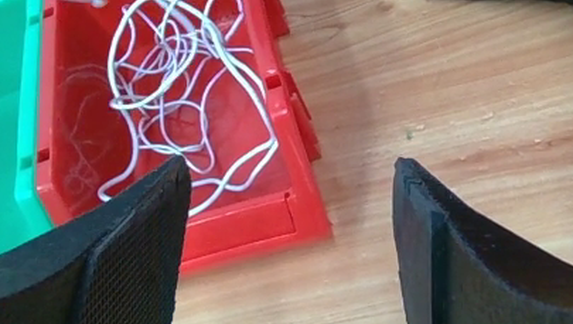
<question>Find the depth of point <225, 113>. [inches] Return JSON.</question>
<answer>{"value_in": 14.1}</answer>
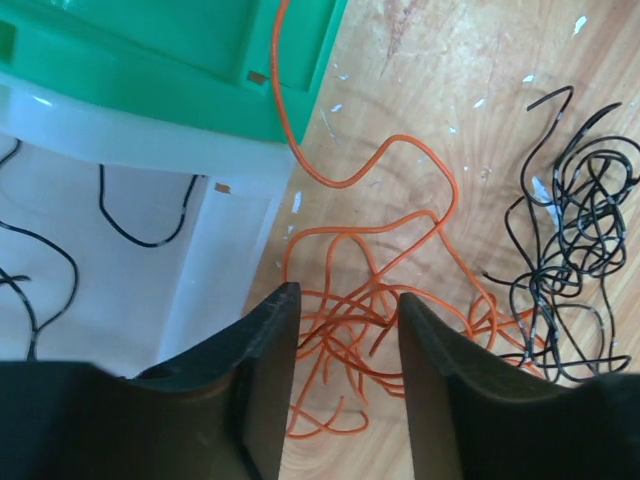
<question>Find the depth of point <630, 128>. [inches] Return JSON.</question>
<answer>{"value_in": 6.6}</answer>
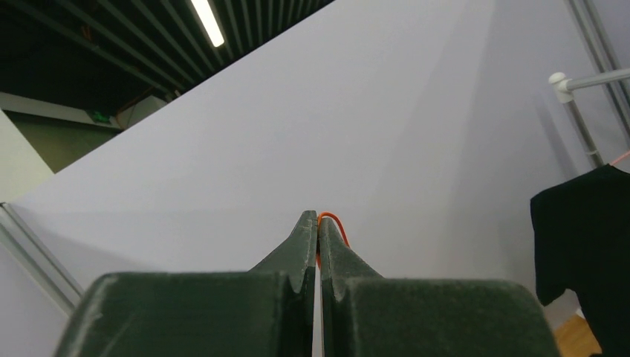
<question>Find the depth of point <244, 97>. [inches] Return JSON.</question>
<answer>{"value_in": 24.9}</answer>
